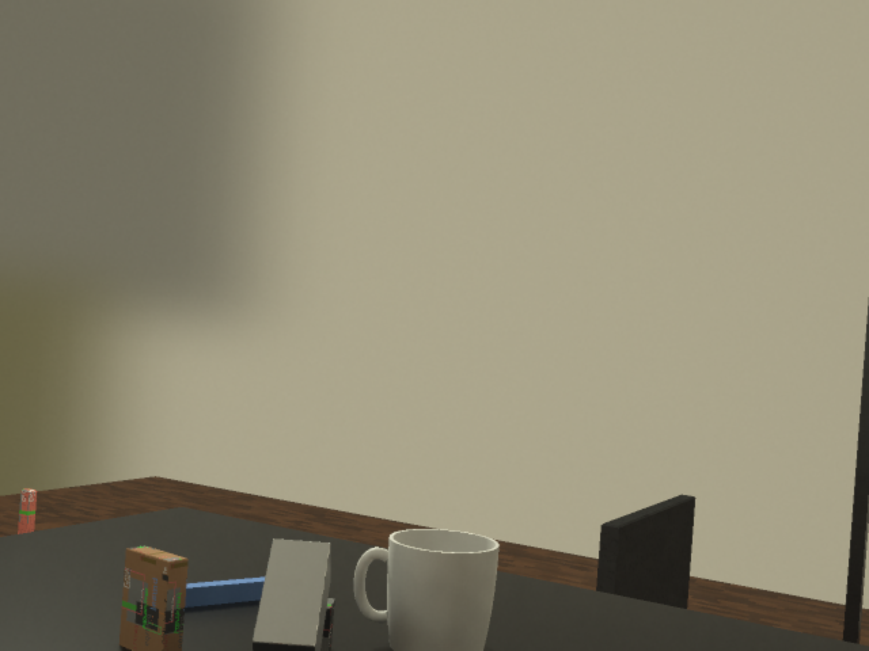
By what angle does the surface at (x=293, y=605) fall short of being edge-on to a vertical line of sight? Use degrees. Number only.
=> 50
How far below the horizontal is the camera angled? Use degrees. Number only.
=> 0
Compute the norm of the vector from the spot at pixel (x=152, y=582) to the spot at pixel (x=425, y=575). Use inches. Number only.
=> 9
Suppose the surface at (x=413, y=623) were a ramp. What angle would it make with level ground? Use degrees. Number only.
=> 84
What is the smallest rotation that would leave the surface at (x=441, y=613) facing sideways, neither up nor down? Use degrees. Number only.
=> 5
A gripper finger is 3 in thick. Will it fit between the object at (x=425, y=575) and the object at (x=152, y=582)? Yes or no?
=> yes
